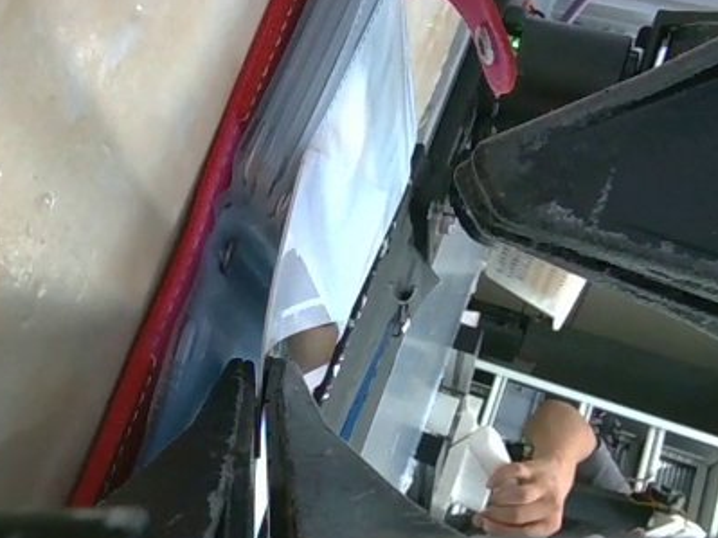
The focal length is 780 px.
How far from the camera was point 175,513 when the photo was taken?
7.6cm

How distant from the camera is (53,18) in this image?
0.266 feet

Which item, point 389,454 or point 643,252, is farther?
point 389,454

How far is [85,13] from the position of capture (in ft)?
0.284

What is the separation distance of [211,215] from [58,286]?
0.128 ft

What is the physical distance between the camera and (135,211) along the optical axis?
11.2 cm

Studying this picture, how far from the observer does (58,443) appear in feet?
0.359

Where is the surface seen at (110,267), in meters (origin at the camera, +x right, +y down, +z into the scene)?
(-0.036, 0.000, 0.109)

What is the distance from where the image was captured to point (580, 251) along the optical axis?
0.389 feet

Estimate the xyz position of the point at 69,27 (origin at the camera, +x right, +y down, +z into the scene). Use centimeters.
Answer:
(-3.3, -2.7, 8.4)

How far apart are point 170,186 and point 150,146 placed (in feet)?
0.036

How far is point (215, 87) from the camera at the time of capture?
12.5 centimetres

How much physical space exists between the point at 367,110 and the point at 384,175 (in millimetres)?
31

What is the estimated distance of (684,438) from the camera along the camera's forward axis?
386.8 cm

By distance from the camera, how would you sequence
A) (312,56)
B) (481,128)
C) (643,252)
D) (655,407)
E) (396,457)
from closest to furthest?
(643,252) < (312,56) < (481,128) < (396,457) < (655,407)

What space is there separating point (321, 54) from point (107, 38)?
60mm

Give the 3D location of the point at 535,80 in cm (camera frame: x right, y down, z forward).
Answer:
(8.0, -8.7, 37.2)

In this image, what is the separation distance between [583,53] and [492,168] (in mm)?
280

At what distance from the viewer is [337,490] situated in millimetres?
84

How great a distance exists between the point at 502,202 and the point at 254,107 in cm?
4.9

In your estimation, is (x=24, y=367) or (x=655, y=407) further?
(x=655, y=407)

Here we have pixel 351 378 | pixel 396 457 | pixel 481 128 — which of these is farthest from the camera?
pixel 396 457
